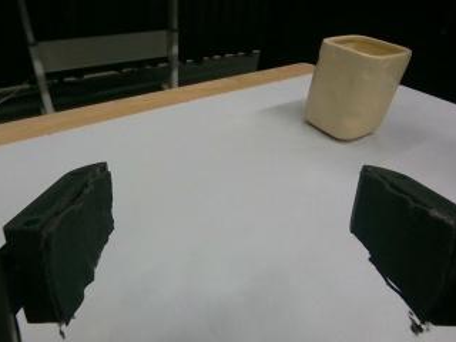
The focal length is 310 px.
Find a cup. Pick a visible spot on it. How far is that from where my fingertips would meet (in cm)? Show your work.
Where the fingertips would meet: at (230, 191), depth ≈ 11.4 cm
Cup: at (362, 63), depth ≈ 33.9 cm
Ahead = object depth - fingertip depth = 33.9 - 11.4 = 22.5 cm
Right of the fingertips ≈ 16.5 cm
Down from the fingertips ≈ -12.6 cm
Straight-line distance = √(ahead² + right² + down²) = √(22.5² + 16.5² + (-12.6)²) = 30.6 cm
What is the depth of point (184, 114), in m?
0.44
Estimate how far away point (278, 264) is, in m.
0.24
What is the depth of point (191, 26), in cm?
226.2
